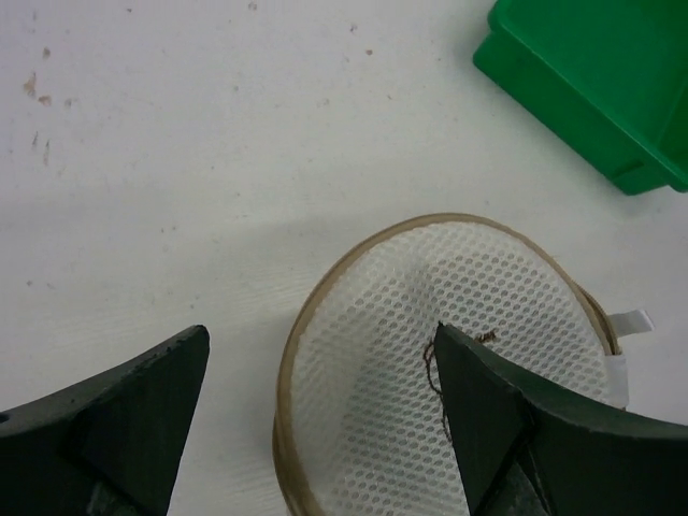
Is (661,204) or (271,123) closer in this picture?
(271,123)

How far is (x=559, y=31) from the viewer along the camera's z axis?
0.453 m

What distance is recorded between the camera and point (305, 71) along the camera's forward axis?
1.176 ft

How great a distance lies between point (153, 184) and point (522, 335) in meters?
0.265

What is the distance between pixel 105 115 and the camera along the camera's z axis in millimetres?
305

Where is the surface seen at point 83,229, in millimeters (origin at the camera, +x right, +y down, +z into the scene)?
(-183, -22, 284)

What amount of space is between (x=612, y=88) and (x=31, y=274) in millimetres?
565

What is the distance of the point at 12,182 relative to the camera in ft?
0.914

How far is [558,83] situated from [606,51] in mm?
172

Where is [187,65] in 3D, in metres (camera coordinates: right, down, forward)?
(-0.130, -0.156, 0.331)

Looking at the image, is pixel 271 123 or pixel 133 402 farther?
pixel 271 123

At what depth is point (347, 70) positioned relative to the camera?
1.215ft

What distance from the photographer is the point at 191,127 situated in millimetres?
320

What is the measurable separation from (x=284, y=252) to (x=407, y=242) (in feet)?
0.502

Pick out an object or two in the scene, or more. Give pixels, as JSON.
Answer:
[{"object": "bag", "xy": [430, 324]}]

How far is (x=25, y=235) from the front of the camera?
273 mm

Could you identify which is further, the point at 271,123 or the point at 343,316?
the point at 271,123

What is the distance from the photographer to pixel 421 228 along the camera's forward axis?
0.189 meters
